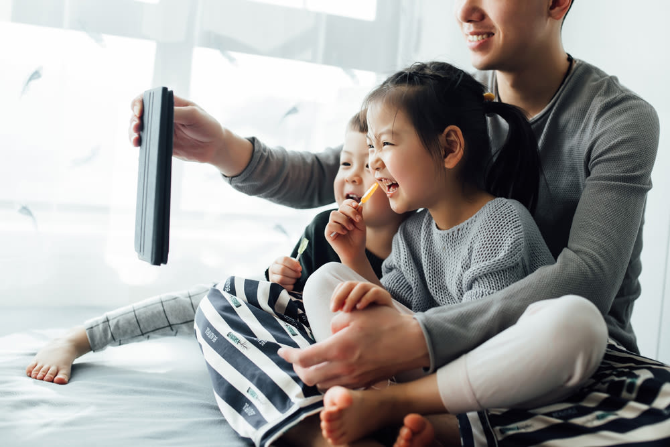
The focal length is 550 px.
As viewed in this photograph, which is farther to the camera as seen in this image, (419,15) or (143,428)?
(419,15)

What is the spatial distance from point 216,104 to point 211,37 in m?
0.18

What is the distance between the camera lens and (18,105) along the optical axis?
1.32 m

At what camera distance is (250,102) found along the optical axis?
5.08 feet

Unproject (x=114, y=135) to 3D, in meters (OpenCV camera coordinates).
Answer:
(-0.57, -0.23, 1.41)

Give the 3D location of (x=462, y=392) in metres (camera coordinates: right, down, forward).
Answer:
(0.13, 0.18, 0.57)

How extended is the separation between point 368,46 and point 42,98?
0.92 metres

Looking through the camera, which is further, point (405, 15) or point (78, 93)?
point (405, 15)

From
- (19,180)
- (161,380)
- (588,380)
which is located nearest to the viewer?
(588,380)

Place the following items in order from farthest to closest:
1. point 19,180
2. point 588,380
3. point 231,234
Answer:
1. point 231,234
2. point 19,180
3. point 588,380

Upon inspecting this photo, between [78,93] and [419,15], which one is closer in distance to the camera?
[78,93]

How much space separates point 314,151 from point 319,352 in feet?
3.58

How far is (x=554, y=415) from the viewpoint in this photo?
0.57 metres

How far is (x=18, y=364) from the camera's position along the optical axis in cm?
86

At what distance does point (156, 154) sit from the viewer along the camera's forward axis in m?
0.73

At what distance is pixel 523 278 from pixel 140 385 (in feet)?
1.86

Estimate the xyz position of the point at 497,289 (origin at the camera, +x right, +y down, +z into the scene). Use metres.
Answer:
(0.22, 0.09, 0.72)

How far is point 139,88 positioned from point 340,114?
1.88 feet

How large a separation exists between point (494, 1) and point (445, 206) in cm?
32

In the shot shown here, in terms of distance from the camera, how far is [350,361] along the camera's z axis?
1.98ft

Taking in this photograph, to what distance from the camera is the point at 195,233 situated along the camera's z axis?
155cm

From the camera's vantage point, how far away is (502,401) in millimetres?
565

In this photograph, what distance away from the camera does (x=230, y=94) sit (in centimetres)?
152
